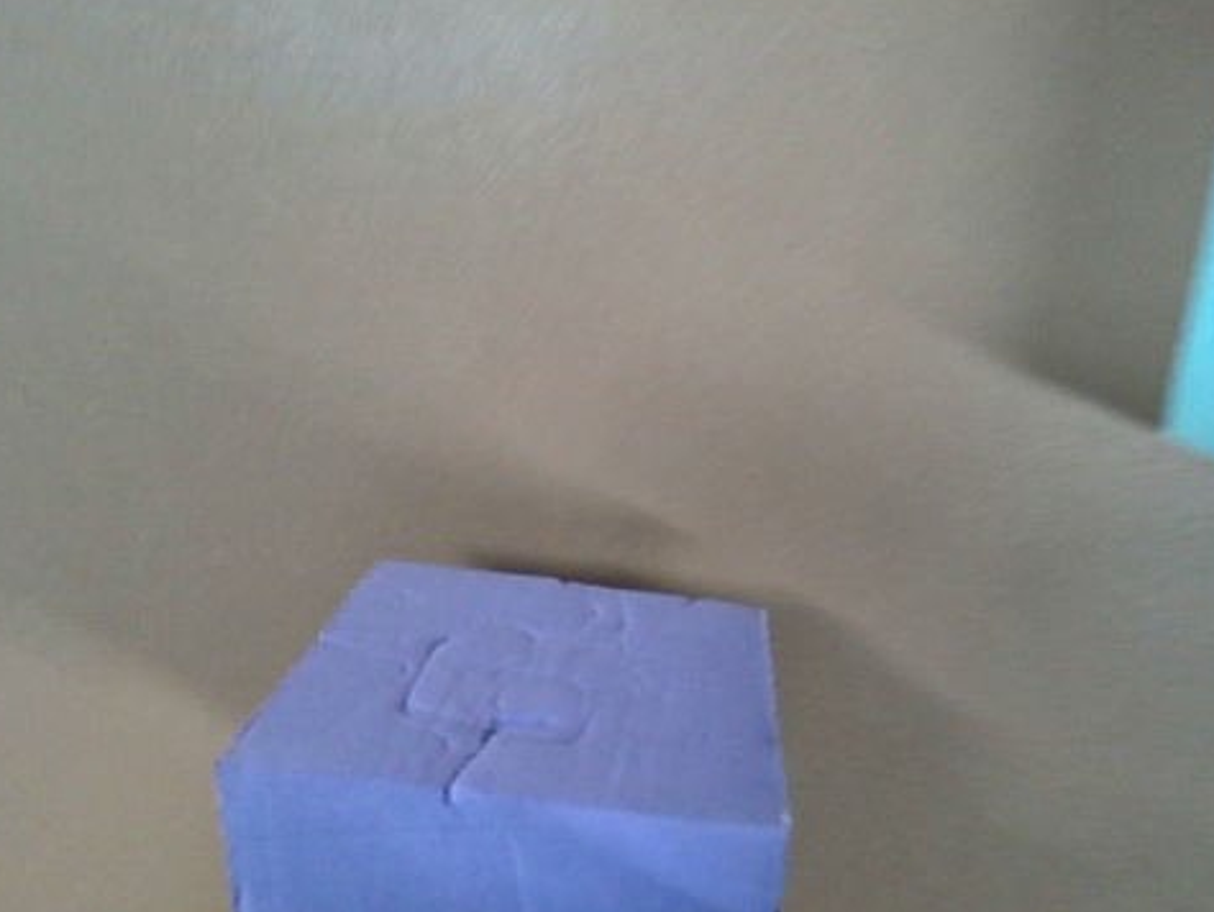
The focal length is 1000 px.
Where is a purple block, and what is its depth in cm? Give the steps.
Pixel: (508, 808)
Edge pixels: (229, 853), (785, 853)
Size in pixels = 785 - 229 = 556 px
Actual size ≈ 6.1 cm
Distance = focal length × actual size / size in pixels = 1000 × 6.1 / 556 = 11.0 cm
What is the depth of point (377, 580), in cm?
15.3
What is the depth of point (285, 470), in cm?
19.0
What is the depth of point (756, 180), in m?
0.16
